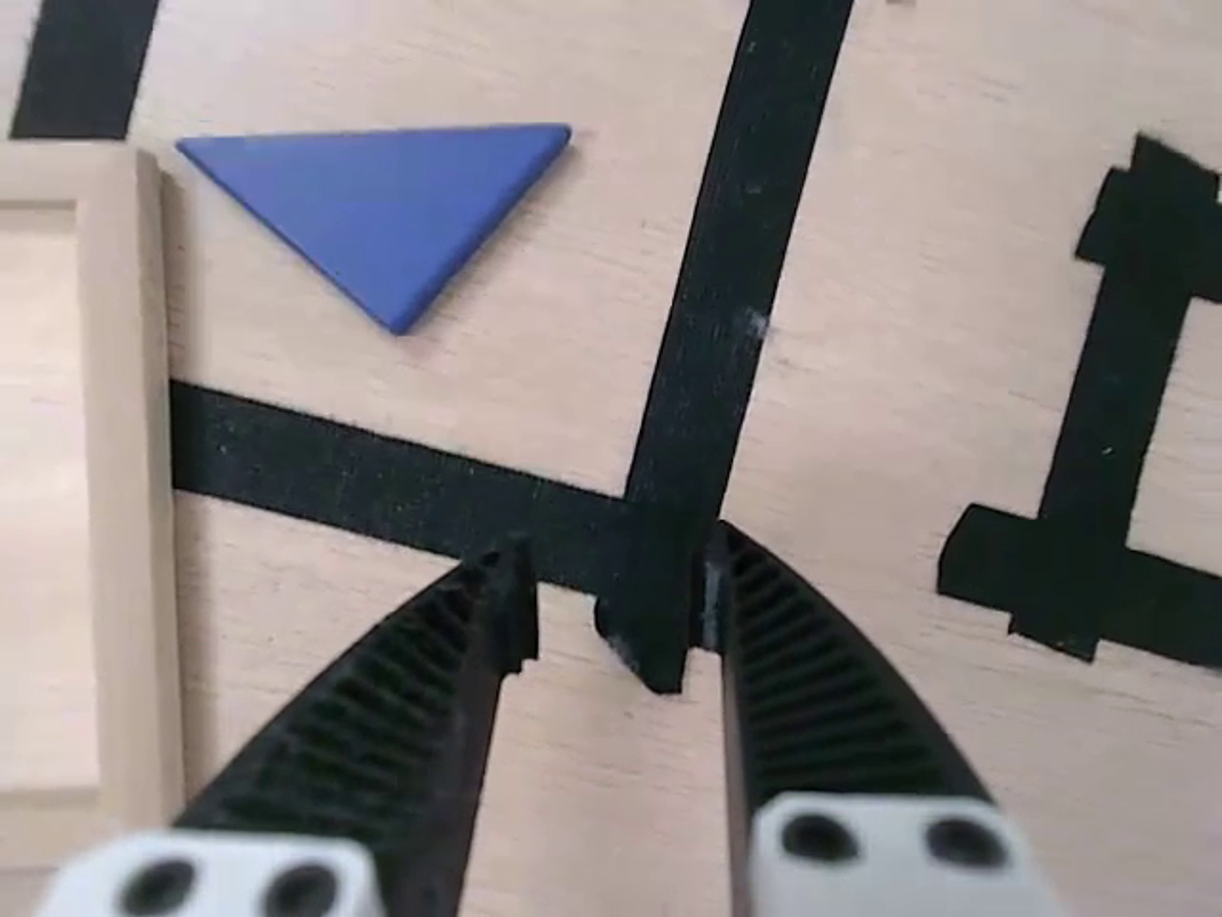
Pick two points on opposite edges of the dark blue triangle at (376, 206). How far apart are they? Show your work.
Physical size ≈ 3.3 cm
Edges: (374, 133), (381, 326)
Apparent size = sqrt((381 - 374)^2 + (326 - 133)^2) = 193 px
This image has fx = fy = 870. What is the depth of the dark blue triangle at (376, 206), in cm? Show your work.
Depth = focal length * physical size / apparent size = 870 * 3.3 / 193 = 14.9 cm
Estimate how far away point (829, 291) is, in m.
0.164
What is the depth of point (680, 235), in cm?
16.1
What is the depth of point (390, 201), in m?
0.148
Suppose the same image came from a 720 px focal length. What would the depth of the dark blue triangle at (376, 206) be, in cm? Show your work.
Depth = focal length * physical size / apparent size = 720 * 3.3 / 193 = 12.3 cm
